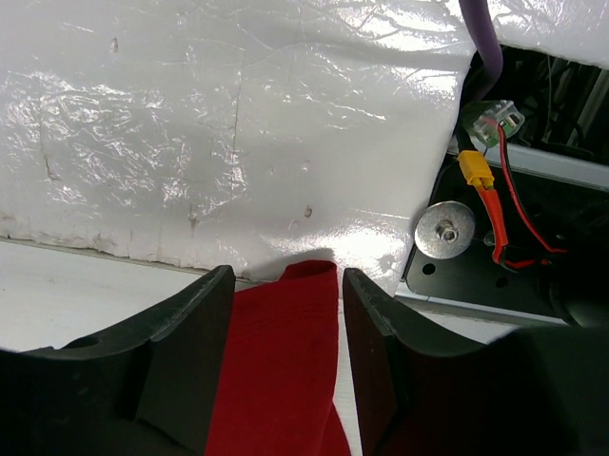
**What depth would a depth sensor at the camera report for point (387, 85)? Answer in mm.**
Roughly 154 mm.

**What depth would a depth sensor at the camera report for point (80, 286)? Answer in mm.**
Roughly 186 mm.

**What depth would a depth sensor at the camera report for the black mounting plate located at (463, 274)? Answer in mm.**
Roughly 195 mm.

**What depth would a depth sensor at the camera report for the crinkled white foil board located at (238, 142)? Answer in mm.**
Roughly 161 mm.

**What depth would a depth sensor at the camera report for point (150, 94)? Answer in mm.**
Roughly 153 mm.

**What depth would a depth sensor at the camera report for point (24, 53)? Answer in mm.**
Roughly 145 mm.

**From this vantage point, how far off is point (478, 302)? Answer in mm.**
Roughly 201 mm.

